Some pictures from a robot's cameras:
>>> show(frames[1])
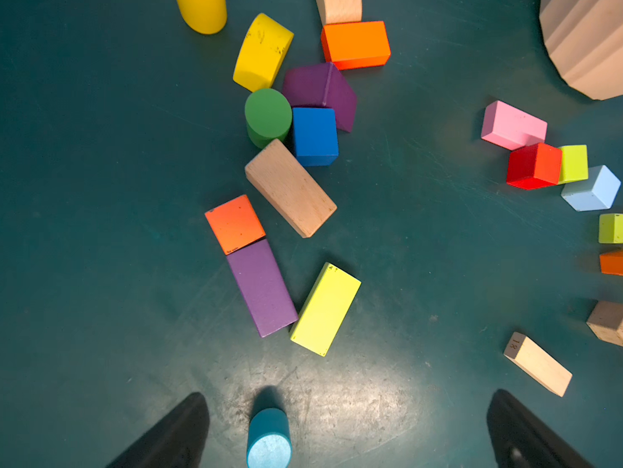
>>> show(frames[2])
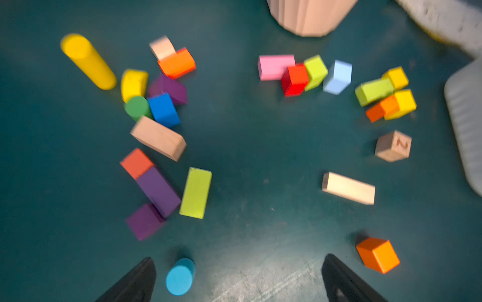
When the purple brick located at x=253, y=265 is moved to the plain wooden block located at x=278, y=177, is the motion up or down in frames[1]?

up

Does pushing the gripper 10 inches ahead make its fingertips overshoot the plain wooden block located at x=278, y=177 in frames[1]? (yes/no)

yes

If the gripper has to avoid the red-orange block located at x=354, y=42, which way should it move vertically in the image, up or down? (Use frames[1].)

down

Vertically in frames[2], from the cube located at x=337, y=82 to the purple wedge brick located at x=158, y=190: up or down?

down

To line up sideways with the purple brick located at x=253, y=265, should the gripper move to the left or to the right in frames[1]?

left

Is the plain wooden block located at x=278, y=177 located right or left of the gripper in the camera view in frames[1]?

left

